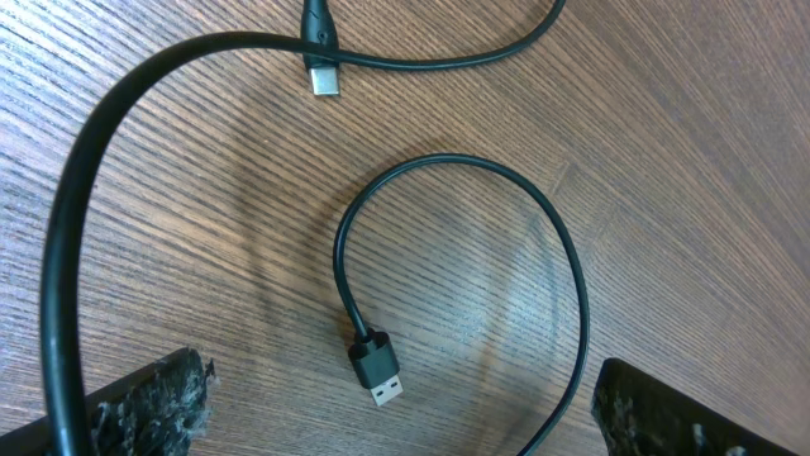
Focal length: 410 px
The plug located at (x=372, y=355) — how far ahead of the fingertips along the approach axis, in m?
0.037

To center the gripper on the plug located at (x=372, y=355), go left or right?
left

